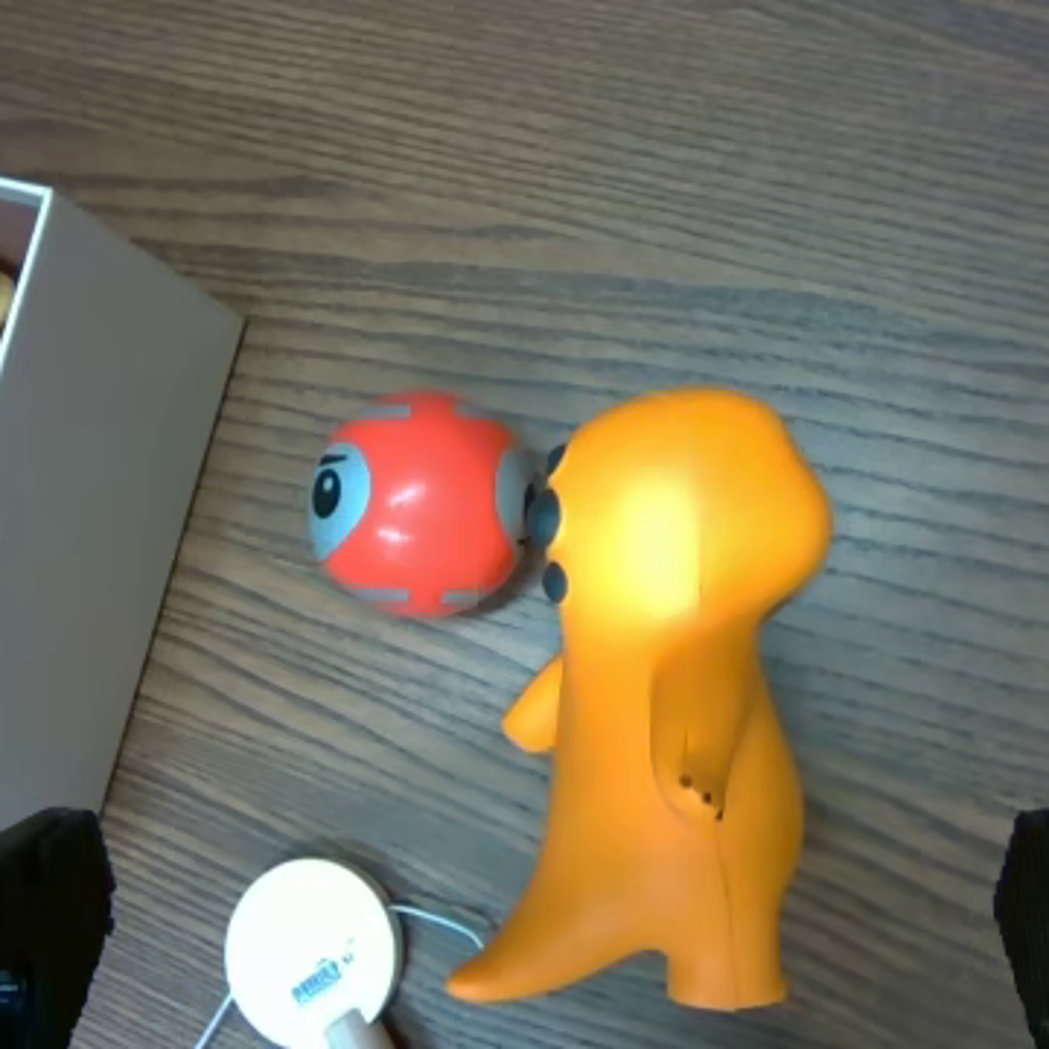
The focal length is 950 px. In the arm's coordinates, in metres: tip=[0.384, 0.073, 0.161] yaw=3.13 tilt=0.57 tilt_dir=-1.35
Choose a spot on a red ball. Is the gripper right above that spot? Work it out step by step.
Red ball: pixel (421, 476)
Going straight down, the gripper lands at: (617, 746)
Gap right in the picture ≈ -0.047 m
Gap up in the picture ≈ 0.061 m
Picture right, in the arm's axes = (cos(yaw), sin(yaw)) = (cos(3.13), sin(3.13)) = (-1.000, 0.012)
Picture up, in the arm's axes = (-sin(yaw), cos(yaw)) = (-0.012, -1.000)
Move = gap right × picture right + gap up × picture up = -0.047 × (-1.000, 0.012) + 0.061 × (-0.012, -1.000) = (0.046, -0.062) m
Target = tip + move = (0.384, 0.073) + (0.046, -0.062) = (0.430, 0.011) m
Distance to move = √(0.046² + (-0.062)²) = 0.077 m
Lined up (within 0.02 m)? 0.077 ≥ 0.02, so no
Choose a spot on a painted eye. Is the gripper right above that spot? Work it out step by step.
Painted eye: pixel (345, 479)
Going straight down, the gripper lands at: (617, 746)
Gap right in the picture ≈ -0.066 m
Gap up in the picture ≈ 0.061 m
Picture right, in the arm's axes = (cos(yaw), sin(yaw)) = (cos(3.13), sin(3.13)) = (-1.000, 0.012)
Picture up, in the arm's axes = (-sin(yaw), cos(yaw)) = (-0.012, -1.000)
Move = gap right × picture right + gap up × picture up = -0.066 × (-1.000, 0.012) + 0.061 × (-0.012, -1.000) = (0.065, -0.062) m
Target = tip + move = (0.384, 0.073) + (0.065, -0.062) = (0.449, 0.011) m
Distance to move = √(0.065² + (-0.062)²) = 0.090 m
Lined up (within 0.02 m)? 0.090 ≥ 0.02, so no
